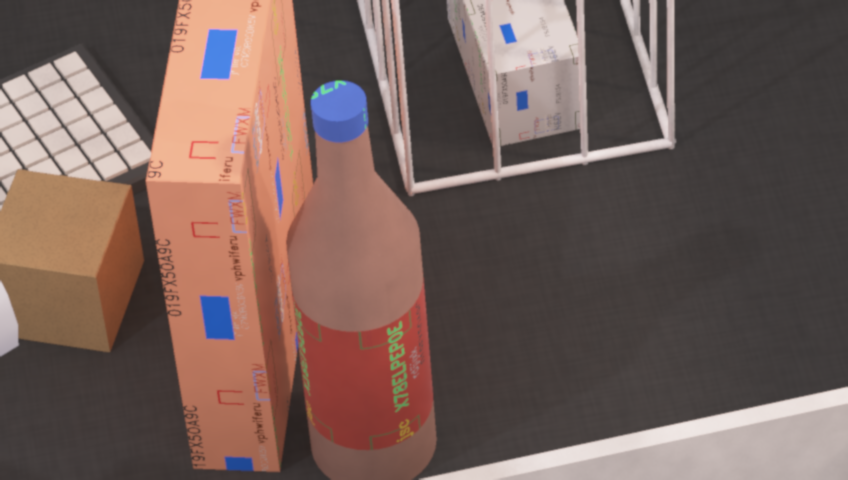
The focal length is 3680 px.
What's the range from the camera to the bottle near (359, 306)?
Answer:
Roughly 2.07 metres
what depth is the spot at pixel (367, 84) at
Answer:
Roughly 2.42 metres
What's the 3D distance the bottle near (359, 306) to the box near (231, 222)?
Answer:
Roughly 0.09 metres
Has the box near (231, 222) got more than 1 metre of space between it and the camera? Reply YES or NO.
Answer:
YES
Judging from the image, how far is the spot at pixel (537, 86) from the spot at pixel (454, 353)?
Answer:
Roughly 0.19 metres
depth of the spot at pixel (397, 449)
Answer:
Roughly 2.18 metres
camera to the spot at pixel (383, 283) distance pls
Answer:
Roughly 2.07 metres
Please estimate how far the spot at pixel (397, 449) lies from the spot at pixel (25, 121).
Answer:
Roughly 0.38 metres
